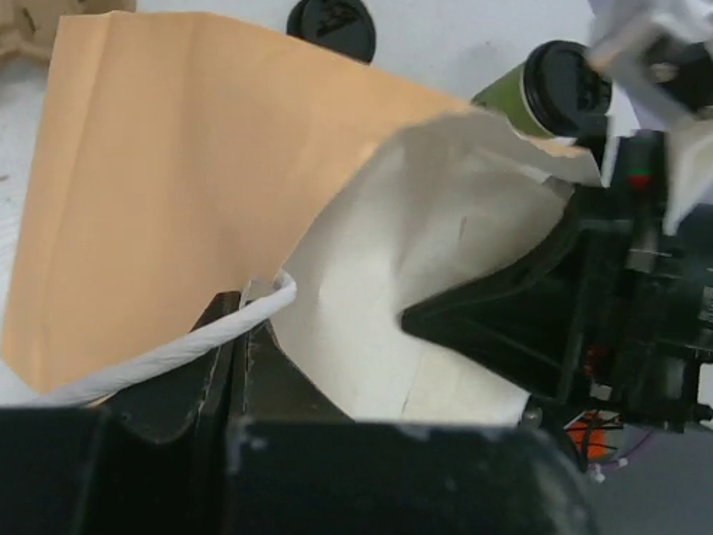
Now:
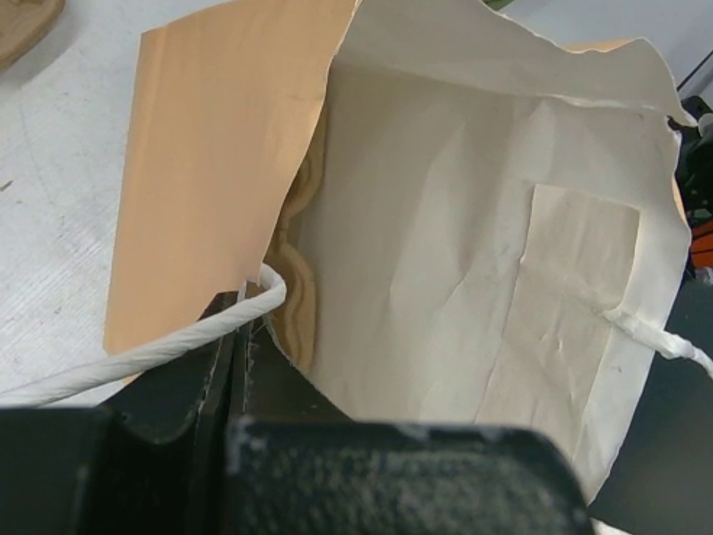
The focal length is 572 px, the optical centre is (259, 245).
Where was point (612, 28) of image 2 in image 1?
hidden
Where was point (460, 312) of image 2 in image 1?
hidden
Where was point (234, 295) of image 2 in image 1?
moved
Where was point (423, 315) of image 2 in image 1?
hidden
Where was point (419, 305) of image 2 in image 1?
hidden
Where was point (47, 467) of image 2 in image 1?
on the gripper
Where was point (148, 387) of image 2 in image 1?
on the gripper
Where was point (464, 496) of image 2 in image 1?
on the gripper
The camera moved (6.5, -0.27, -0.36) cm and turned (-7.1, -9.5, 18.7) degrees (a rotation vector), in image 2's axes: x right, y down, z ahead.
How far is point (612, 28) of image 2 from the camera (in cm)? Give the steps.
Match in image 1: hidden, so can't triangulate
Estimated depth ≈ 56.0 cm
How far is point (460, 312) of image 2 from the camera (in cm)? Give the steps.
Match in image 1: hidden, so can't triangulate
Estimated depth ≈ 24.5 cm
